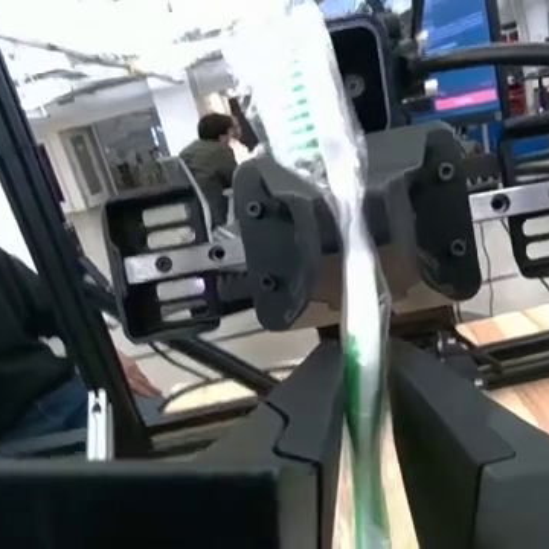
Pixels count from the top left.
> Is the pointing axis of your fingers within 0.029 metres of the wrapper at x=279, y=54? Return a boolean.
False
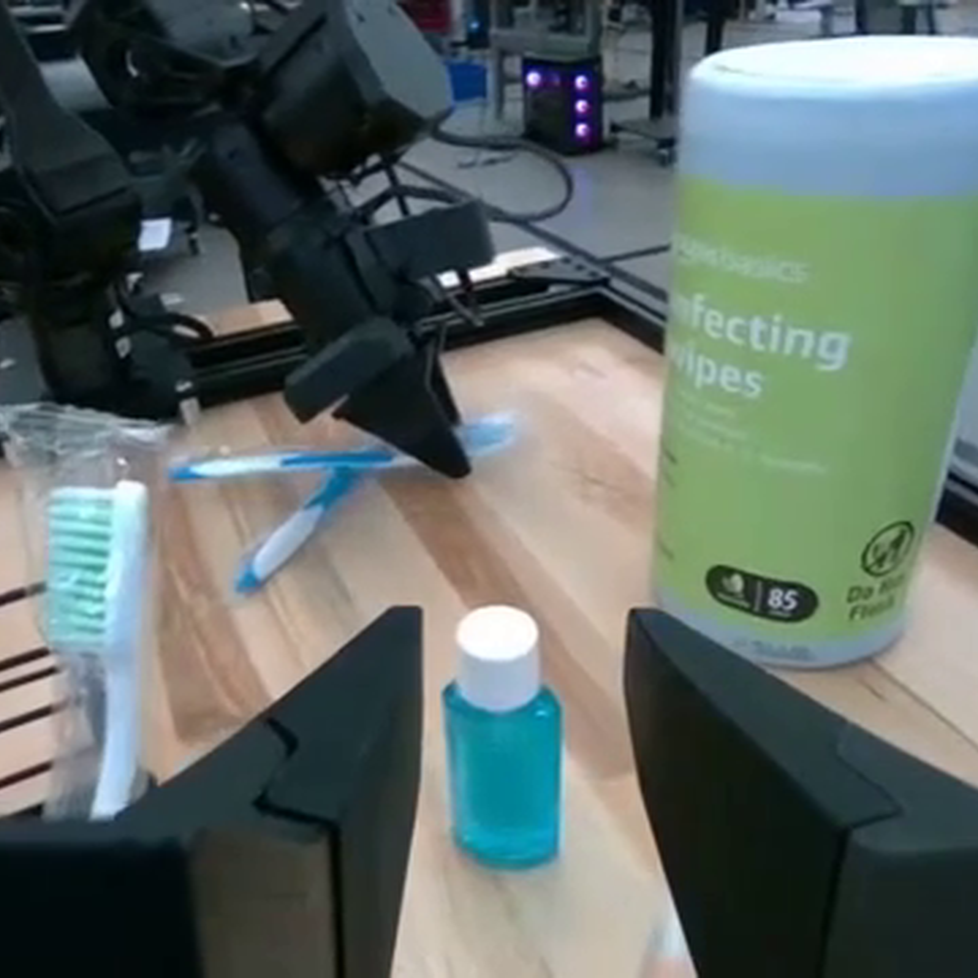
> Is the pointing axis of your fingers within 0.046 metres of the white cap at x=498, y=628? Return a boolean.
False
